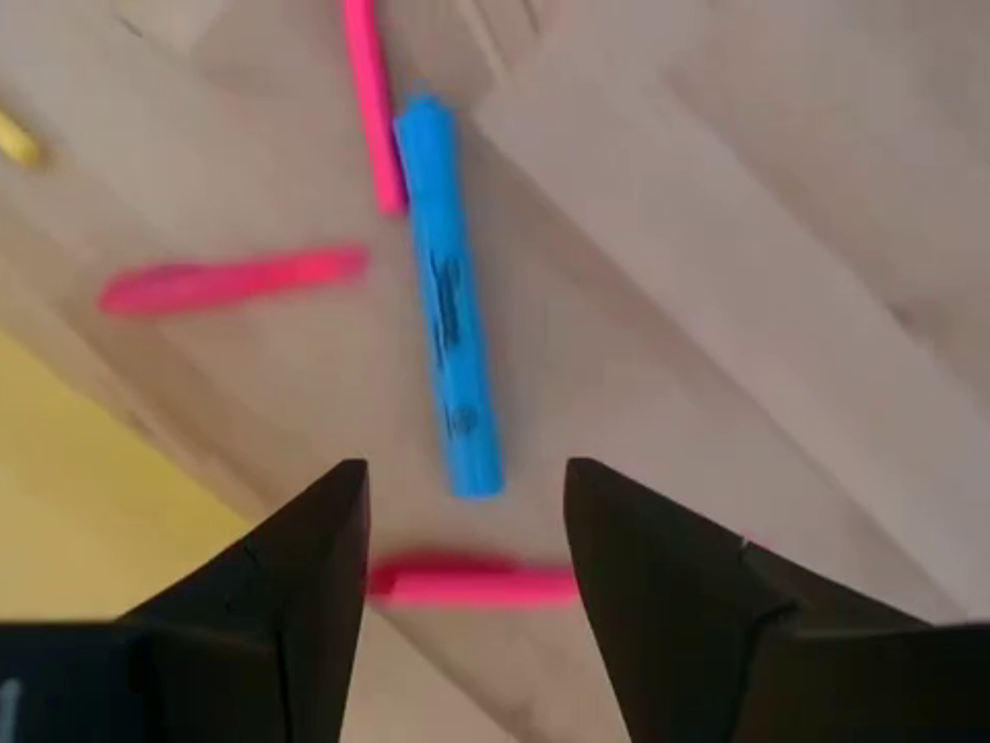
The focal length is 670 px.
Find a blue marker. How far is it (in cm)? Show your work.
Pixel: (427, 124)
Edges: (421, 97), (480, 497)
Apparent span = sqrt((480 - 421)^2 + (497 - 97)^2) = 404 px
Real span ≈ 12.0 cm
Distance = focal length * real span / apparent span = 670 * 12.0 / 404 = 19.9 cm
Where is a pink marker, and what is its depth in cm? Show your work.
Pixel: (180, 287)
Edges: (103, 296), (363, 268)
Apparent span = sqrt((363 - 103)^2 + (296 - 268)^2) = 262 px
Real span ≈ 8.7 cm
Distance = focal length * real span / apparent span = 670 * 8.7 / 262 = 22.2 cm
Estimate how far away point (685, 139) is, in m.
0.199
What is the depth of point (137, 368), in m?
0.229
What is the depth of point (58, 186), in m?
0.223
